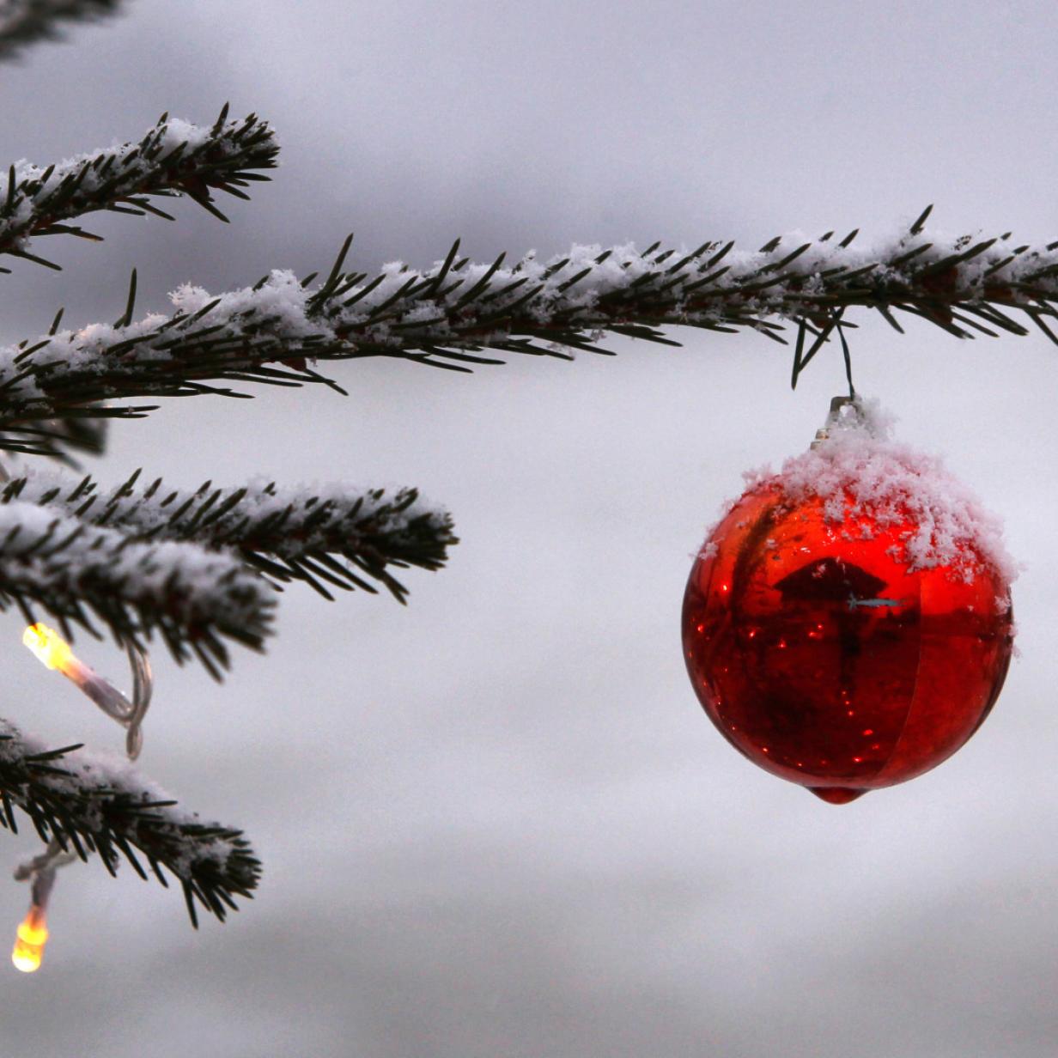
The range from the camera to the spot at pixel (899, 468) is 30.7 centimeters.
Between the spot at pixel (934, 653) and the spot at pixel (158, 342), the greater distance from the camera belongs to the spot at pixel (934, 653).
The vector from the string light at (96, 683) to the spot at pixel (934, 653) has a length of 16.2 centimeters.
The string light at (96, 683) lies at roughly 34.2 centimeters from the camera.
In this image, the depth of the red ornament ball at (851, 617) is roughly 29.9 centimeters.
